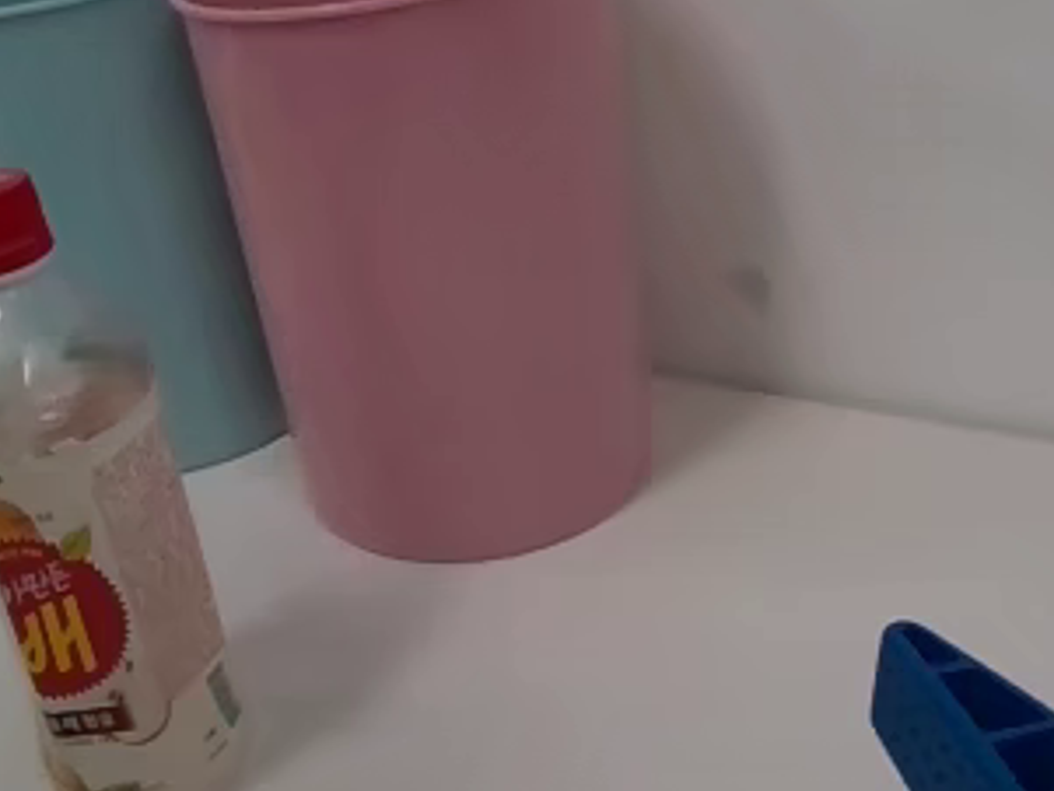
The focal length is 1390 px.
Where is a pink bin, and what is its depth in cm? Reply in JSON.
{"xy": [425, 176], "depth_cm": 46.3}
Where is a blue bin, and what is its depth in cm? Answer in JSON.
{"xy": [89, 75], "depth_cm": 54.5}
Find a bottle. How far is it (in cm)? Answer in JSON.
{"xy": [71, 477], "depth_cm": 38.2}
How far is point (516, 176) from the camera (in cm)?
46.9
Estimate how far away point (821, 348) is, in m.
0.579
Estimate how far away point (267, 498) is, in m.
0.595
